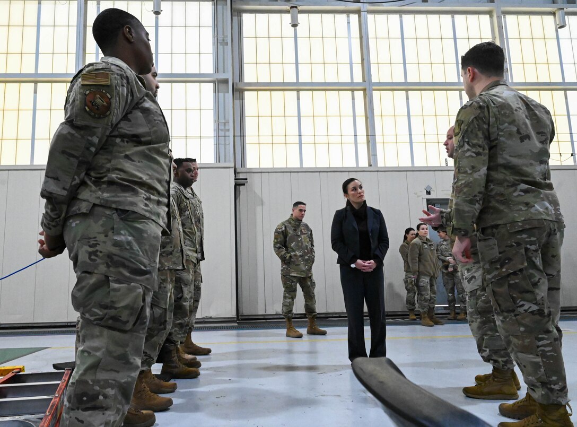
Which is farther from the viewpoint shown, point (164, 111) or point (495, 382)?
point (164, 111)

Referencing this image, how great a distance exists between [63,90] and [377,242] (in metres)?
9.15

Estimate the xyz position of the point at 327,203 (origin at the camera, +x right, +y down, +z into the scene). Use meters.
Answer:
(0.88, -0.21, 9.83)

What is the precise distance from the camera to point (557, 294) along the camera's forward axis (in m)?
2.24

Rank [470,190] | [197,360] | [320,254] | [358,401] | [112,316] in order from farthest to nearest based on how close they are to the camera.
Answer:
[320,254] > [197,360] > [358,401] > [470,190] > [112,316]

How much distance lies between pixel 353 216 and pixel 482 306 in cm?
145

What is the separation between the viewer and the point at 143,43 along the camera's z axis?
1.98 m

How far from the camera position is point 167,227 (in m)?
1.92

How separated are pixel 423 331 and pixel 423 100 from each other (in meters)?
6.42

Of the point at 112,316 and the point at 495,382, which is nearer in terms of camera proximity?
the point at 112,316

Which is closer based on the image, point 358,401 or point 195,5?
point 358,401

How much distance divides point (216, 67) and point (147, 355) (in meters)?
8.49

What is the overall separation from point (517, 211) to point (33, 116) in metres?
10.6

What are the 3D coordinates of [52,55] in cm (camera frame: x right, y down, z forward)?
(-545, -364, 1009)

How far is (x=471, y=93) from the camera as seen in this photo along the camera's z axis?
2719mm

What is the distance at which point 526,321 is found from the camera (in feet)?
6.91

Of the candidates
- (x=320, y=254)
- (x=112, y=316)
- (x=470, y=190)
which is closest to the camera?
(x=112, y=316)

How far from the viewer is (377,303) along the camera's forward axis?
12.6 feet

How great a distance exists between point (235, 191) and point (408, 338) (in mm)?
5182

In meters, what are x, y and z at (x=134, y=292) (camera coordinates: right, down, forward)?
(-0.53, 0.27, 1.52)

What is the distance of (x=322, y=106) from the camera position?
35.2 feet

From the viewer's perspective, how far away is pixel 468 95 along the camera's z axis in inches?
110

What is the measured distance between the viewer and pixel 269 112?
34.8 feet
